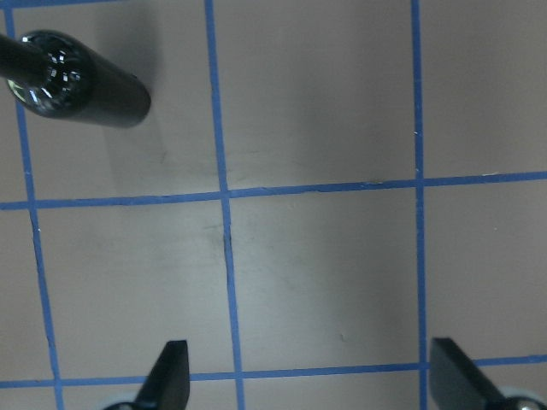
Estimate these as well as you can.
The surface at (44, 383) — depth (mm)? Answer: approximately 523 mm
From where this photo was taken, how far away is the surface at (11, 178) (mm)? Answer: approximately 490 mm
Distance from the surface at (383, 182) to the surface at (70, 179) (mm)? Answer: approximately 387 mm
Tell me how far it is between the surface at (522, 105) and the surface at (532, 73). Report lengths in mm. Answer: approximately 38 mm
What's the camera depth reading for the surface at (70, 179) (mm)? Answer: approximately 490 mm
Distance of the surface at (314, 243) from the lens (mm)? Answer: approximately 497 mm
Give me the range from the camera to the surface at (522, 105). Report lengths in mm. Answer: approximately 474 mm
